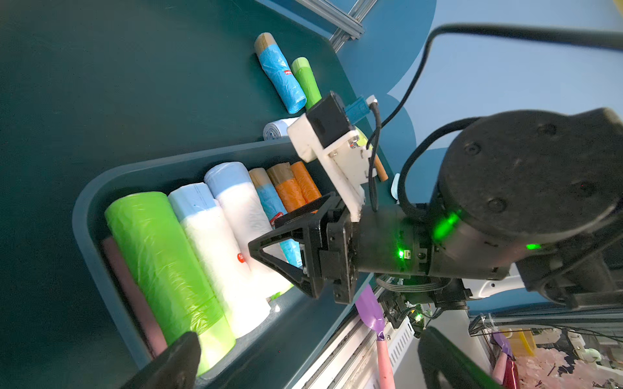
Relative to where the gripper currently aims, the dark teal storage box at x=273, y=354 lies 1.6in left and 6.9in down.
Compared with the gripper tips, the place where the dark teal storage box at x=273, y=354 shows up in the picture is lower.
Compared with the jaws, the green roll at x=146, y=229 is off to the left.
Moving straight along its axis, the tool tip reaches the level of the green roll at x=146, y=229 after 3.3in.
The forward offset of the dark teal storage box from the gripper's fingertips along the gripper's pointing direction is 3.9in.
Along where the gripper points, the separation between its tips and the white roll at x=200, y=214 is 4.7in.
